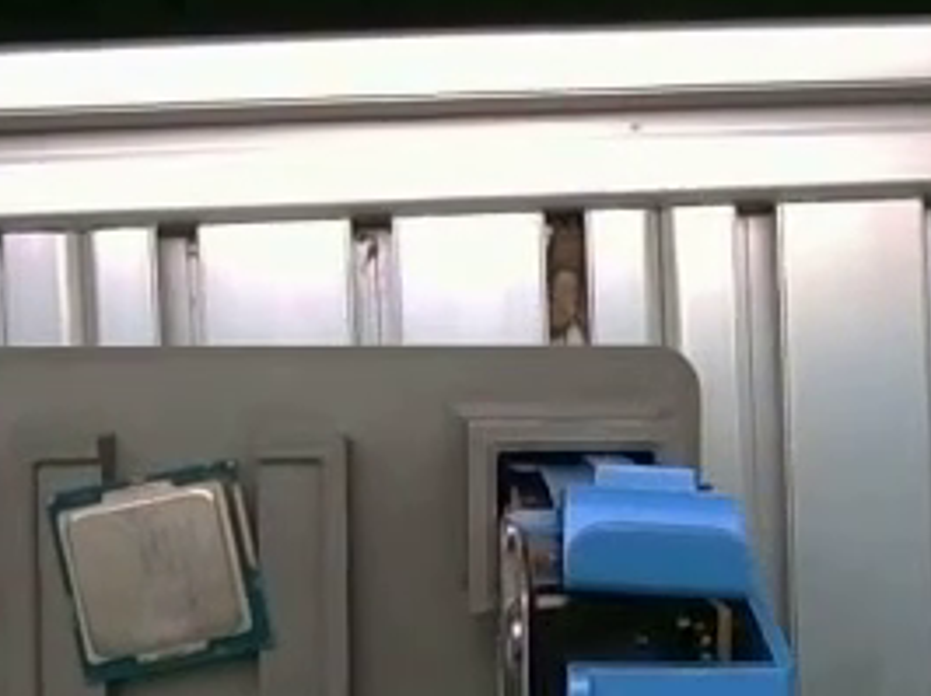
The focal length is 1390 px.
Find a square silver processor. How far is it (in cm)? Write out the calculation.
Location: (155, 575)
Edge pixels: (138, 484), (176, 654)
Size in pixels = sqrt((176 - 138)^2 + (654 - 484)^2) = 174 px
True size ≈ 3.4 cm
Depth = focal length * true size / size in pixels = 1390 * 3.4 / 174 = 27.2 cm
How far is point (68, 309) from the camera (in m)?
0.28
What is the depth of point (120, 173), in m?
0.28
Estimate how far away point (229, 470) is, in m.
0.27
